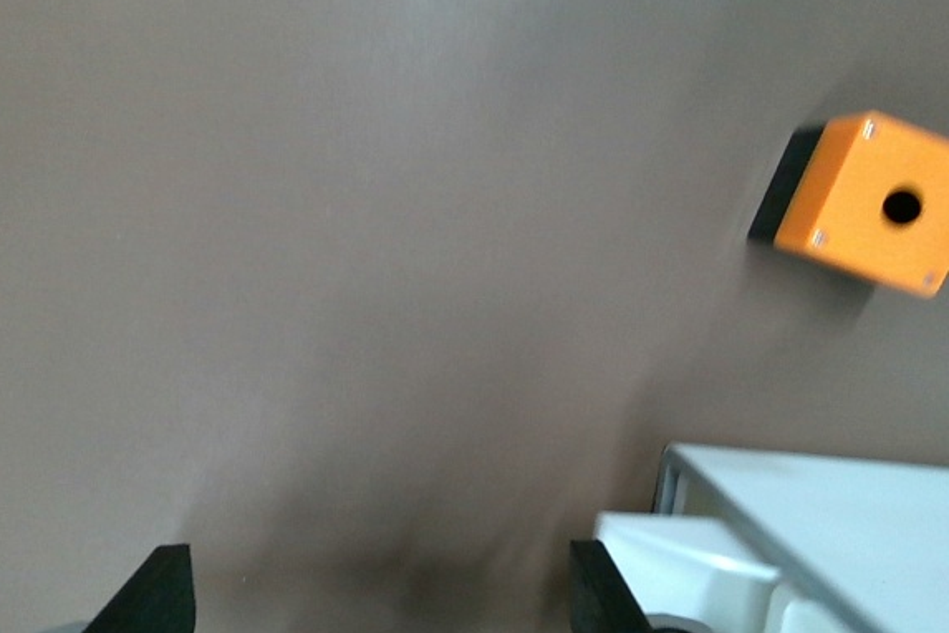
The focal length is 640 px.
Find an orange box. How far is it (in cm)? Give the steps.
Pixel: (865, 202)
Edge pixels: (842, 271), (895, 117)
Size in pixels = sqrt((895 - 842)^2 + (271 - 117)^2) = 163 px
Real size: about 8.0 cm
Depth = focal length * real size / size in pixels = 640 * 8.0 / 163 = 31.4 cm
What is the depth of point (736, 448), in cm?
41.9
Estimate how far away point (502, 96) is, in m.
0.376
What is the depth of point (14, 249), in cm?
39.1
